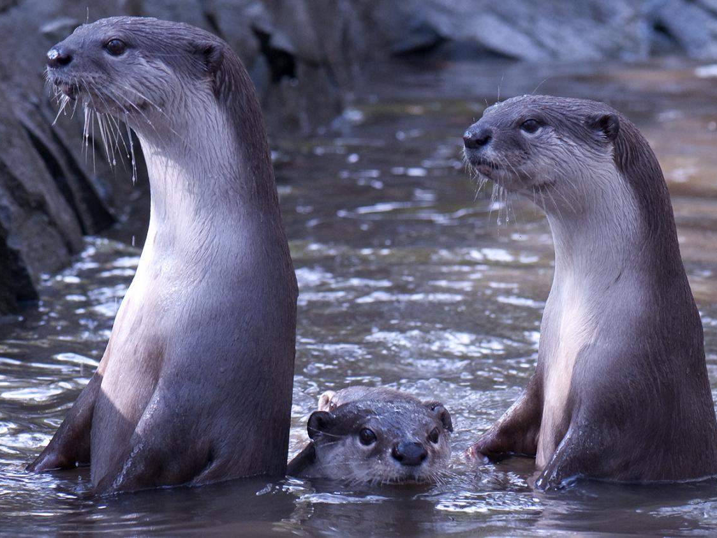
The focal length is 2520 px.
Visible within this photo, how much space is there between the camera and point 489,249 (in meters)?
15.3

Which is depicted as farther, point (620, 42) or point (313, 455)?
point (620, 42)

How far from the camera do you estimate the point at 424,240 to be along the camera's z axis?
15891mm

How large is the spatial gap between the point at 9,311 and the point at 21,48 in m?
4.96

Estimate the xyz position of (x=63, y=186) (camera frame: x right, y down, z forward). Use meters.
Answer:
(-1.85, -0.52, 15.81)

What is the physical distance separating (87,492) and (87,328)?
4443mm

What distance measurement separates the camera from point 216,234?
7.37m

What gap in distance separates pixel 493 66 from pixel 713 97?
1056cm

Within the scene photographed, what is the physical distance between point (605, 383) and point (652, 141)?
16.9 metres

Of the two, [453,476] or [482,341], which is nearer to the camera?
[453,476]

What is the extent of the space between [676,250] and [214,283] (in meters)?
1.54

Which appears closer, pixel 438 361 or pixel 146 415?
pixel 146 415

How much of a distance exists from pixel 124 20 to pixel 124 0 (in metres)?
12.2

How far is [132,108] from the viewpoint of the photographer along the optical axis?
298 inches

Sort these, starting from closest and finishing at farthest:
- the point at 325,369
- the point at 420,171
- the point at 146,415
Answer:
the point at 146,415 < the point at 325,369 < the point at 420,171

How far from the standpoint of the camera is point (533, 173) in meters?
8.05

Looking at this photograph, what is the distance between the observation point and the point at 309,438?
8679mm

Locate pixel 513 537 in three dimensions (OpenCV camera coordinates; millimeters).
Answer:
(397, 686, 6438)

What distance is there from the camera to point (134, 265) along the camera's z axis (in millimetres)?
14248

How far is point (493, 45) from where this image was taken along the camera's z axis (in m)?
44.5

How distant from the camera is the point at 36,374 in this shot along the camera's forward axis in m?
10.3

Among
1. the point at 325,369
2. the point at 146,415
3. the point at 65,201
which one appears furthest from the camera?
the point at 65,201

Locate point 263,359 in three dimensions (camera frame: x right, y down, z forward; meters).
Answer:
(-0.28, 0.26, 7.34)
